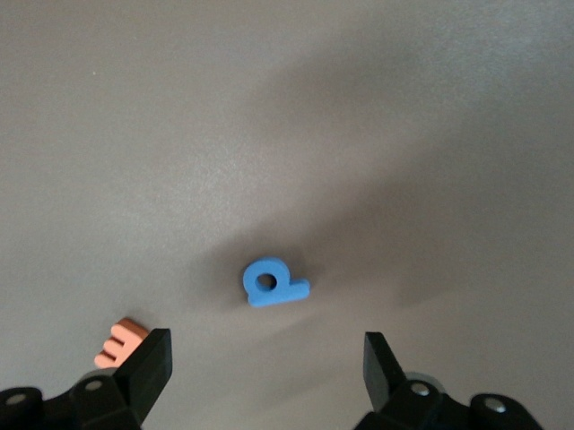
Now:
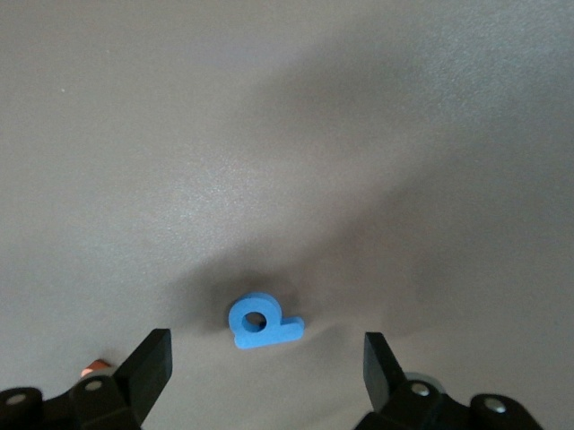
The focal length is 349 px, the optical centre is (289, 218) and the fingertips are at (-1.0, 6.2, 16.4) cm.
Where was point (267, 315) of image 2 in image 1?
[277, 276]
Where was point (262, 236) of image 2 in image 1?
[273, 206]
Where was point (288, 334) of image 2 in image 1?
[296, 293]
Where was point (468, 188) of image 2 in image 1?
[458, 164]
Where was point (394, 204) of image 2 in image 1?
[391, 178]
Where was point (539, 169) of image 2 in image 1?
[520, 147]
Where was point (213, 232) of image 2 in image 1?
[228, 202]
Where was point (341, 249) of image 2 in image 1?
[343, 218]
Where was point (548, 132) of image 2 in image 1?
[528, 114]
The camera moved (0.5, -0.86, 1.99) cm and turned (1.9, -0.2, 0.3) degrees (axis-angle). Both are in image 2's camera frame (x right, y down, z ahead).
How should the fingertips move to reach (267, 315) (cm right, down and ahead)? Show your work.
In image 1: (277, 276)
Lens distortion: small
Corrected for the turn = (277, 276) rotated by (-1.9, 0.2, -0.3) degrees = (278, 288)
Disparity in y = 288 - 315 = -27 px
Pixels from centre = 288 - 218 = 70 px
Depth = (focal length · move down - pixels from centre · move ahead) / disparity = (349 · (-0.86) - 70 · 1.99) / (-27) = (-300.14 - 139.3) / (-27) = -439.44 / (-27) = 16.3 cm
Right of the camera = (x - centre x) · depth / focal length = (267 - 289) · 16.3 / 349 = -1.0 cm
Down from the camera = (y - centre y) · depth / focal length = (315 - 218) · 16.3 / 349 = 4.5 cm
From the fingertips = (right, down, depth) - fingertips = (-1.0, 4.5, 16.3) - (-1.0, 6.2, 16.4) = (0.0, -1.7, -0.1) cm
Between the fingers? maybe
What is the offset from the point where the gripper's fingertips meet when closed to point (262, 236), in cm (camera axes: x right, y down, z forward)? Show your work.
In image 1: (273, 206)
Lens distortion: small, but the point shifts too little to triangulate reliably
Estimated depth ≈ 16.4 cm
Right of the camera = (x - centre x) · depth / focal length = (262 - 289) · 16.4 / 349 = -1.3 cm
Down from the camera = (y - centre y) · depth / focal length = (236 - 218) · 16.4 / 349 = 0.8 cm
From the fingertips = (right, down, depth) - fingertips = (-1.3, 0.8, 16.4) - (-1.0, 6.2, 16.4) = (-0.3, -5.4, 0.0) cm
Between the fingers? no
